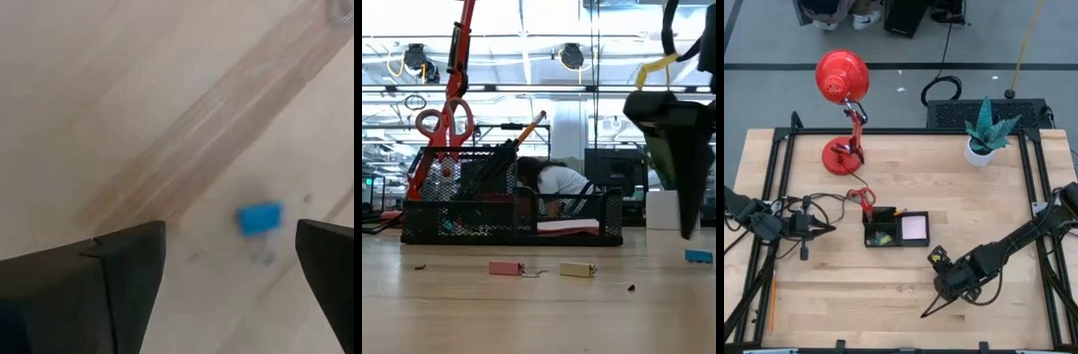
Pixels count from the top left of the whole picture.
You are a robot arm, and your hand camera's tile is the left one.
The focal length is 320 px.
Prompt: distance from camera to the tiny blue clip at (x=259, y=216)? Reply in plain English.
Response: The tiny blue clip at (x=259, y=216) appears at a camera distance of 114 millimeters.

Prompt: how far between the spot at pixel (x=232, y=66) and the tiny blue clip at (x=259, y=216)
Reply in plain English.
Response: The distance separating the spot at pixel (x=232, y=66) and the tiny blue clip at (x=259, y=216) is roughly 54 millimeters.

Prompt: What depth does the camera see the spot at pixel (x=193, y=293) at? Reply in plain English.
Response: Relative to the camera, the spot at pixel (x=193, y=293) sits at a depth of 114 millimeters.

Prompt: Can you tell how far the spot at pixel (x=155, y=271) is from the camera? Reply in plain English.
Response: Seen from the camera, the spot at pixel (x=155, y=271) lies at a depth of 90 millimeters.

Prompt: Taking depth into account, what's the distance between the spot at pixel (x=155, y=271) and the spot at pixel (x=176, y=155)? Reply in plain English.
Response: The spot at pixel (x=155, y=271) and the spot at pixel (x=176, y=155) are 38 millimeters apart.

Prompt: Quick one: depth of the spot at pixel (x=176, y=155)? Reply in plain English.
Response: The distance from the camera to the spot at pixel (x=176, y=155) is 107 millimeters.

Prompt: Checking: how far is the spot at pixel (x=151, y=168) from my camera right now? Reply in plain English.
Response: Measured from the camera, the spot at pixel (x=151, y=168) is 106 millimeters away.

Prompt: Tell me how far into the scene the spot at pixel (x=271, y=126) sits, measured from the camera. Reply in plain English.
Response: The spot at pixel (x=271, y=126) lies at roughly 112 millimeters from the camera.

